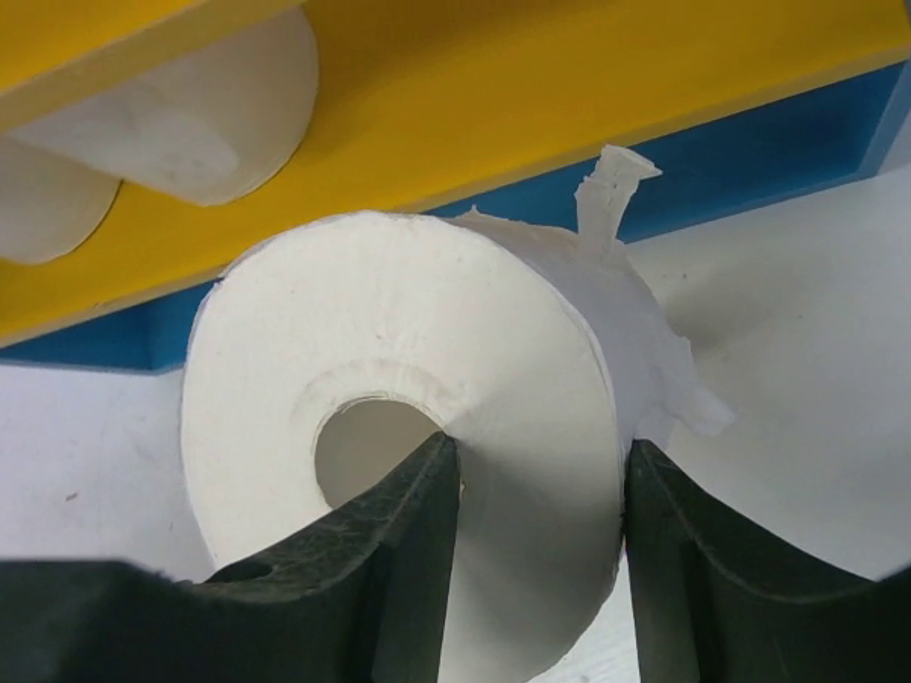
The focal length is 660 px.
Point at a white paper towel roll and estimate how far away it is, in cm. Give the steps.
Pixel: (474, 317)
Opposite edges: (386, 215), (528, 678)
Size in the image = √((528 − 386)² + (678 − 215)²) = 484 px
Real size ≈ 10.3 cm
Depth = focal length × real size ÷ size in the image = 660 × 10.3 ÷ 484 = 14.0 cm
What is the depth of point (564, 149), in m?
0.26
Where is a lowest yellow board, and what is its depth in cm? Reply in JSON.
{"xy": [479, 90], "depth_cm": 27.6}
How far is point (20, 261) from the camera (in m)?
0.34
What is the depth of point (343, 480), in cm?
15.0
